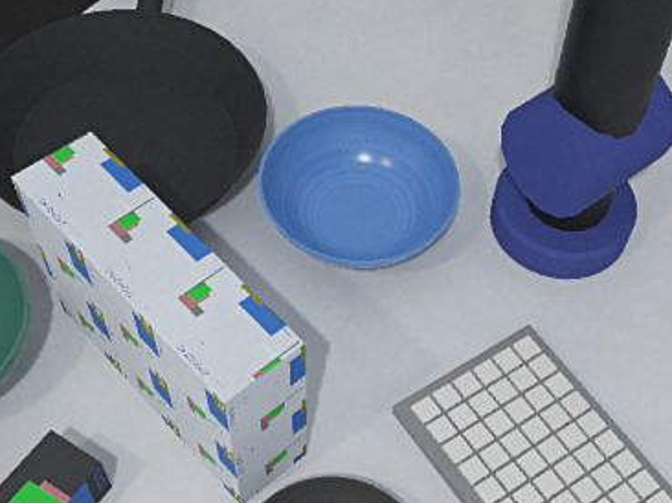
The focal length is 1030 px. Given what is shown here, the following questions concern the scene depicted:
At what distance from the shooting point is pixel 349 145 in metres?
0.879

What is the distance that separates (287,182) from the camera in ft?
2.799

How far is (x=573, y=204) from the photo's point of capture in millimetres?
743

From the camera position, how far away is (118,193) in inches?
26.17

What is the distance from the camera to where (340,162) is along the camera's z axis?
87.9cm

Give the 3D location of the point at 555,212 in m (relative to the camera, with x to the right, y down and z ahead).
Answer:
(0.164, -0.030, 0.767)

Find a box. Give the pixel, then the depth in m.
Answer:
(169, 314), 0.613 m

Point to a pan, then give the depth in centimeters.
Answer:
(125, 90), 92.8 centimeters

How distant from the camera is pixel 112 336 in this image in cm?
71.3

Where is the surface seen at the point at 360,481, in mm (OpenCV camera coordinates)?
(17, 157, 691)

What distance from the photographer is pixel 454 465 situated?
2.344 feet

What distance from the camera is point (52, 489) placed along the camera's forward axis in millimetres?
670
